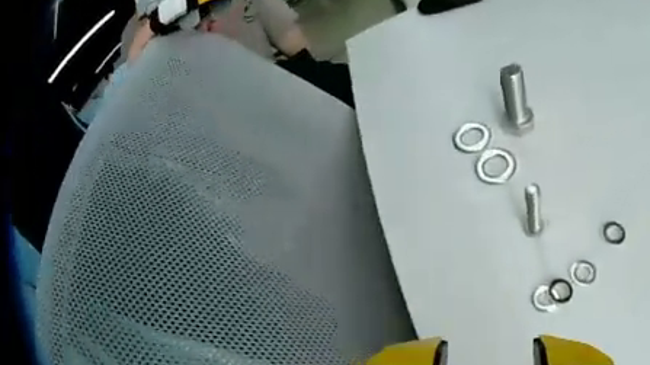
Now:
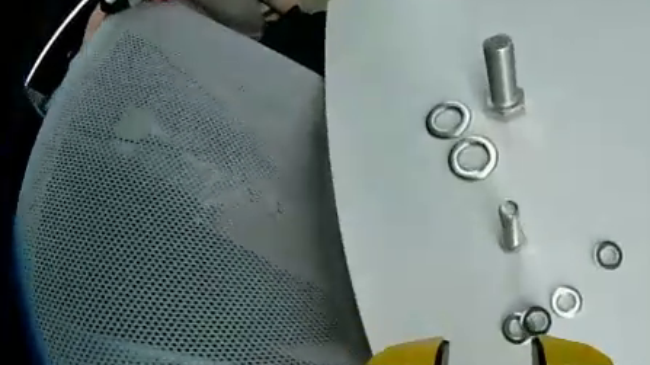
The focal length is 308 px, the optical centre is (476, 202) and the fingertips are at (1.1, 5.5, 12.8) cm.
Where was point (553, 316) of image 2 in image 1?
[573, 285]
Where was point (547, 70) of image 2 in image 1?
[555, 86]
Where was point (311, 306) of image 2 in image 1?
[353, 298]
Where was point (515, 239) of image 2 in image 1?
[536, 224]
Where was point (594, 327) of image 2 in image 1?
[608, 294]
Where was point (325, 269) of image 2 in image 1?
[364, 266]
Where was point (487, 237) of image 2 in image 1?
[512, 225]
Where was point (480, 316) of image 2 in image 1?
[510, 291]
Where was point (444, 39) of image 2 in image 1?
[460, 72]
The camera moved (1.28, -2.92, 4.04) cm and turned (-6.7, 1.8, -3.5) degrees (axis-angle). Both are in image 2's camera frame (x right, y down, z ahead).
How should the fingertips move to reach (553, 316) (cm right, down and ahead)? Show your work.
Same point in image 1: (573, 285)
Lens distortion: small
Corrected for the turn = (573, 285) rotated by (6.7, -1.8, 3.5) degrees = (556, 252)
Parallax in y = 252 - 316 = -64 px
Pixels from centre = 252 - 202 = 50 px
Depth = (focal length * move down - pixels from centre * move ahead) / parallax = (308 * (-2.92) - 50 * 4.04) / (-64) = (-899.36 - 202) / (-64) = -1101.36 / (-64) = 17.2 cm
Right of the camera ≈ 4.6 cm
Down from the camera ≈ 6.9 cm
From the fingertips = (right, down, depth) - fingertips = (4.6, 6.9, 17.2) - (1.1, 5.5, 12.8) = (3.5, 1.4, 4.4) cm
Between the fingers? no
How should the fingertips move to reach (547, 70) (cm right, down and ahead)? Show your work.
Same point in image 1: (555, 86)
Lens distortion: too large to triangulate
Depth by eye ≈ 24.1 cm
Right of the camera ≈ 6.0 cm
Down from the camera ≈ -11.2 cm
From the fingertips = (right, down, depth) - fingertips = (6.0, -11.2, 24.1) - (1.1, 5.5, 12.8) = (4.9, -16.7, 11.3) cm
Between the fingers? no
